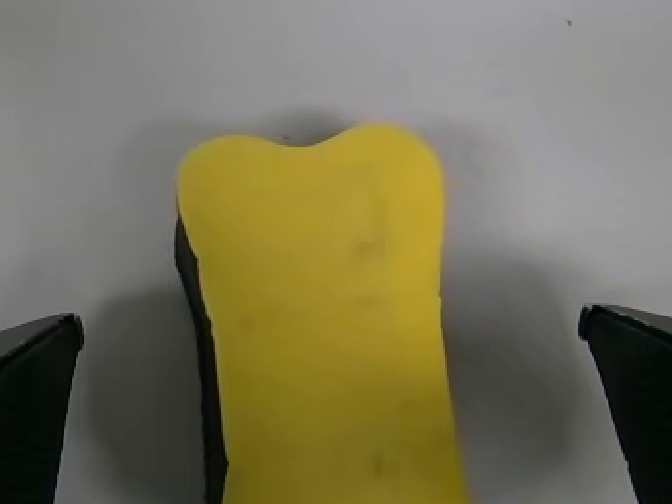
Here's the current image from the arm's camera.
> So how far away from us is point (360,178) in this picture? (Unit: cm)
9.9
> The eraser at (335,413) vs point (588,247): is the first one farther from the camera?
Nope
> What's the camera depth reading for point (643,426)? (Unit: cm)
9.0
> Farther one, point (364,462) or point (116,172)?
point (116,172)
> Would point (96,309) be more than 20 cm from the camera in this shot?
Nope
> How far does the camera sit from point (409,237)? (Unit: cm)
9.8
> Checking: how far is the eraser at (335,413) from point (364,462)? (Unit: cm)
0.6
